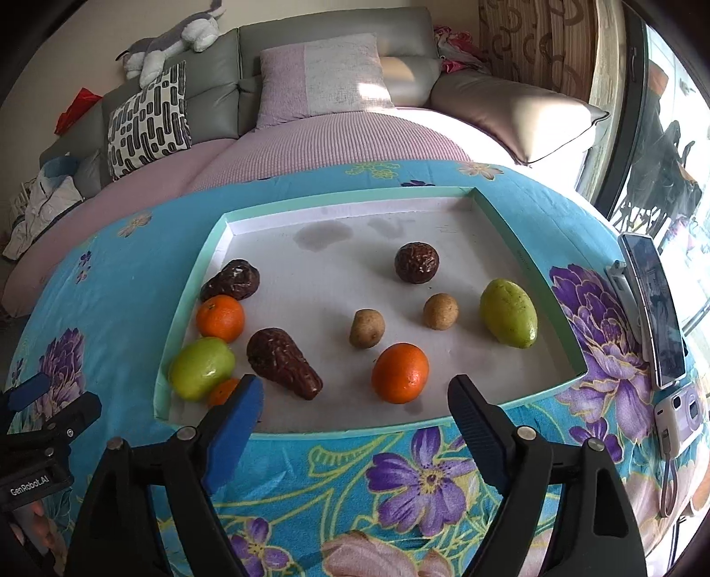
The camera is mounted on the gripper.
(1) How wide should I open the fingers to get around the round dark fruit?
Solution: 0.036m
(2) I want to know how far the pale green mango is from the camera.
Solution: 0.159m
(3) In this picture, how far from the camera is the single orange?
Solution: 0.144m
